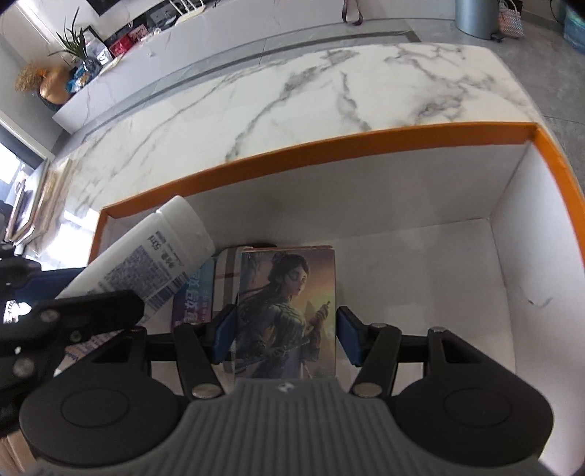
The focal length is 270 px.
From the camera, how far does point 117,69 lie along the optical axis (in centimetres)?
132.7

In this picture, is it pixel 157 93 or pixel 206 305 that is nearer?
pixel 206 305

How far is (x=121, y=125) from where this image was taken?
0.478 m

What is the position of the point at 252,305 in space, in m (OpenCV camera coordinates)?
(-0.018, 0.029, 0.136)

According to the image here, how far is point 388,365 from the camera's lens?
67 mm

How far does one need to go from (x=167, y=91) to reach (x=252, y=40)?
58.7 centimetres

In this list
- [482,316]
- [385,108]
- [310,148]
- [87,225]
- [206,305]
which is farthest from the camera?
[87,225]

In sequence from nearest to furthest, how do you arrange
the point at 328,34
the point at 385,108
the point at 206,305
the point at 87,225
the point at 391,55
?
1. the point at 206,305
2. the point at 385,108
3. the point at 391,55
4. the point at 87,225
5. the point at 328,34

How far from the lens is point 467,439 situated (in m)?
0.036

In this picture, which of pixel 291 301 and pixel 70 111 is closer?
pixel 291 301

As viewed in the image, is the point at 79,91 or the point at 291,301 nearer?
the point at 291,301

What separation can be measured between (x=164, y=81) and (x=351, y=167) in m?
1.852

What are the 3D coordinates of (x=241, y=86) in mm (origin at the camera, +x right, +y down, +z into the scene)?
(-73, -249, 372)

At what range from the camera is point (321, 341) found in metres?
0.126

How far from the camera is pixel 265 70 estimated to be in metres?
0.373

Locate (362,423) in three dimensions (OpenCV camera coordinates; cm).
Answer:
(1.5, 3.5, 4.5)

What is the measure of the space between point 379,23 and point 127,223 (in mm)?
1567

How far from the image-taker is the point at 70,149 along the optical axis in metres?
1.699

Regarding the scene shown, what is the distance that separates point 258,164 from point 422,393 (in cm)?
12.6

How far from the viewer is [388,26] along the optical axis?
1006 mm

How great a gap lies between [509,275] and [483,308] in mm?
34

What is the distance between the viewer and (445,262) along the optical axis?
0.191 m

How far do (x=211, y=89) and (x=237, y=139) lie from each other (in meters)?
0.169
